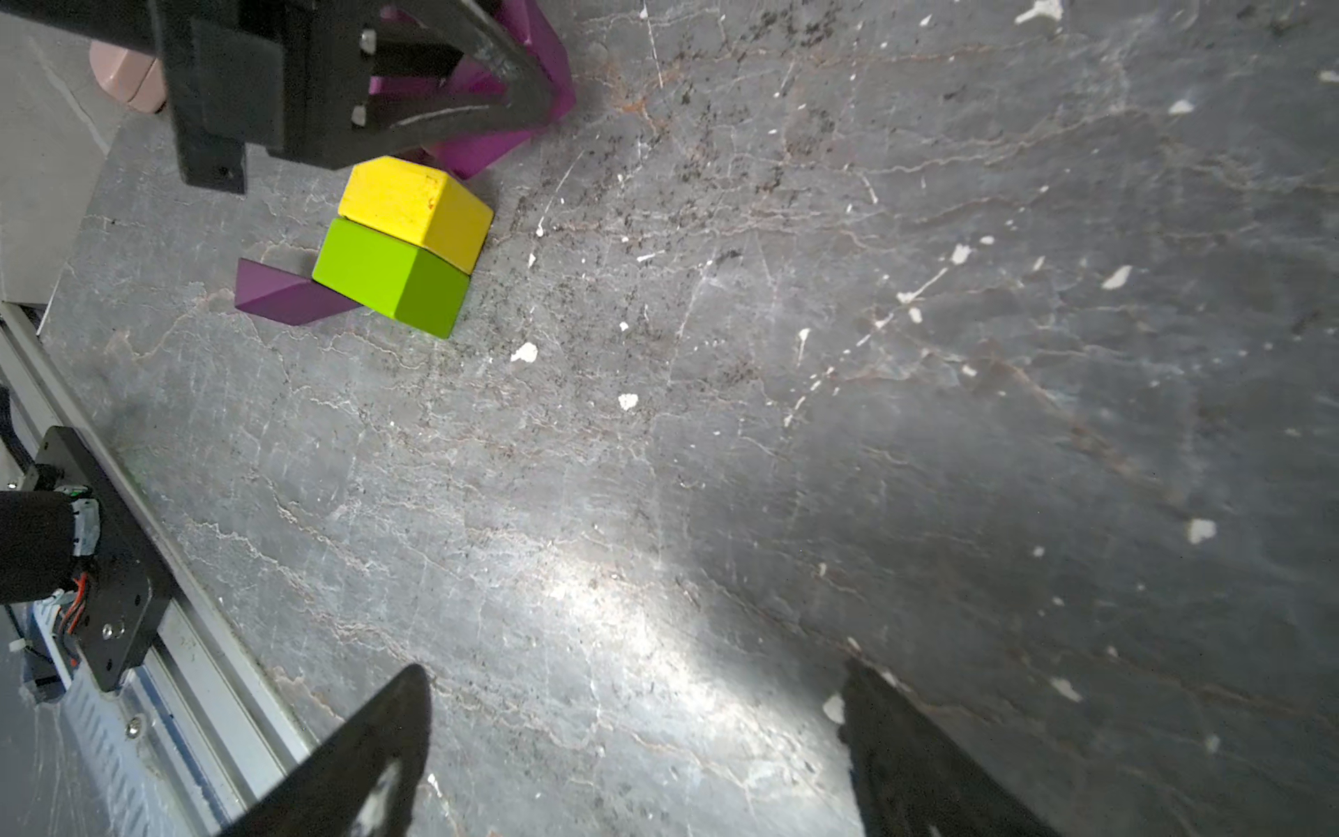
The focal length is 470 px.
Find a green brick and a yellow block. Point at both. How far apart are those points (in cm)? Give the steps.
Green brick: pixel (383, 271), depth ≈ 19.3 cm
Yellow block: pixel (402, 199), depth ≈ 19.4 cm
Gap across the image ≈ 2.9 cm
Depth gap = 19.4 − 19.3 = 0.1 cm
Straight-line distance = √(gap across the image² + depth gap²) = √(2.9² + 0.1²) = 2.9 cm
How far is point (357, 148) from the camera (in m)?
0.15
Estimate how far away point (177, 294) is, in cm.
31.4
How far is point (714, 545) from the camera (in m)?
0.16
